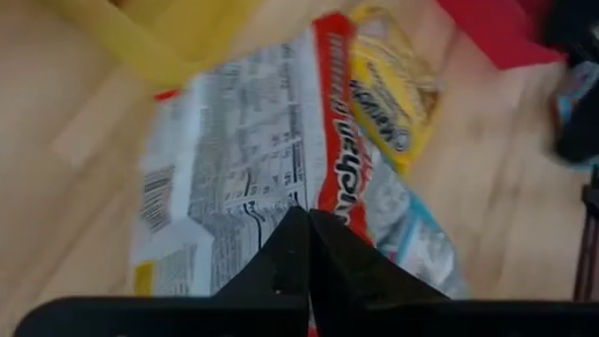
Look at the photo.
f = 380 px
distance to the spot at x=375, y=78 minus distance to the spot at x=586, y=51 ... -28.9 cm.
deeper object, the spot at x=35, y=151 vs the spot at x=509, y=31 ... The spot at x=509, y=31.
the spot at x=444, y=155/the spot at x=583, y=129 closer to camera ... The spot at x=583, y=129.
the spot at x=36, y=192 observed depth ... 21.4 cm.
